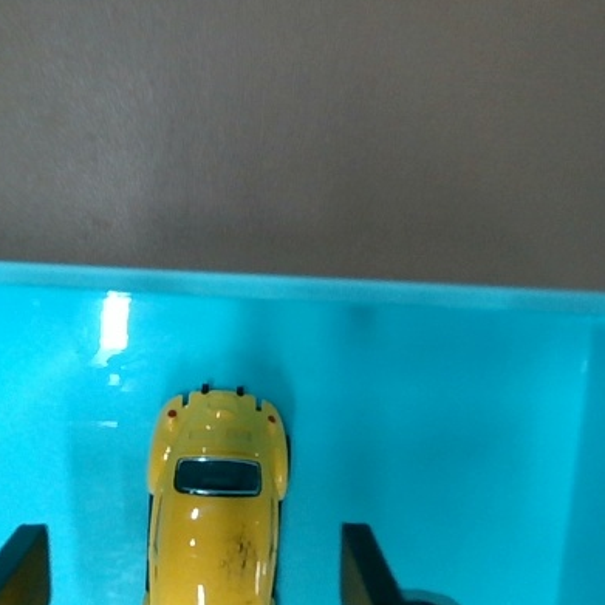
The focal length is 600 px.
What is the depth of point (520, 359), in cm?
20.1
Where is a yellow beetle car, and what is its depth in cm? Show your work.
Location: (214, 551)
Edge pixels: (149, 531), (279, 539)
Apparent span = sqrt((279 - 149)^2 + (539 - 531)^2) = 130 px
Real span: about 3.7 cm
Distance = focal length * real span / apparent span = 600 * 3.7 / 130 = 17.1 cm
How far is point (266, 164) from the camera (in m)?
0.20
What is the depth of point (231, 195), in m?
0.20
